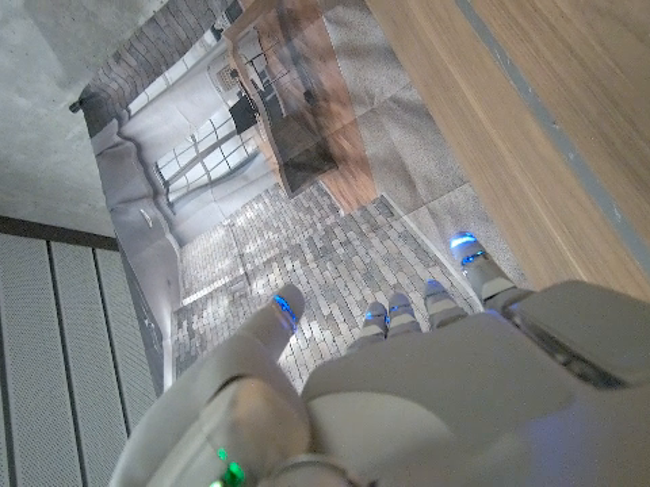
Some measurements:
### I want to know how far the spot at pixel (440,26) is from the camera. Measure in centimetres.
35.0 centimeters

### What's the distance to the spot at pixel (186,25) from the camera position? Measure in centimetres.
81.6 centimeters

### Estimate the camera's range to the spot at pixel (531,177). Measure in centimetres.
30.7 centimeters

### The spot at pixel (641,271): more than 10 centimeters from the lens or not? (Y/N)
Y

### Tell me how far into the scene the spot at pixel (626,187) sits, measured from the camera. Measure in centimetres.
19.7 centimeters

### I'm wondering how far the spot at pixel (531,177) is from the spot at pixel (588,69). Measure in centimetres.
13.6 centimeters

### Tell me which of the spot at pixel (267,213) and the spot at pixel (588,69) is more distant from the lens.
The spot at pixel (267,213)

